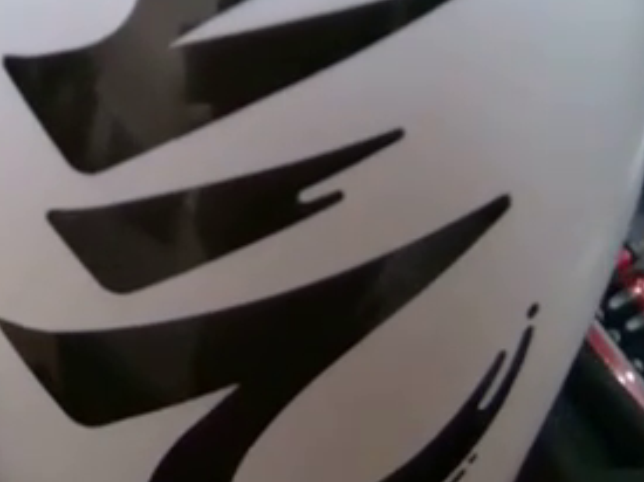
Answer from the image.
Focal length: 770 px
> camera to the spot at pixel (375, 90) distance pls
57 mm
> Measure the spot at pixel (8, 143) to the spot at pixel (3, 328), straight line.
17 mm
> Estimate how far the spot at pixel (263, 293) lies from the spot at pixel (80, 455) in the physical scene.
25 mm
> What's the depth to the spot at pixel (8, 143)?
57 mm
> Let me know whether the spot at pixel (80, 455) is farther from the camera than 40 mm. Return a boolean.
true
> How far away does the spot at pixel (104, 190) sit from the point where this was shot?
57 mm
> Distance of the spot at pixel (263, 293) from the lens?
61 mm
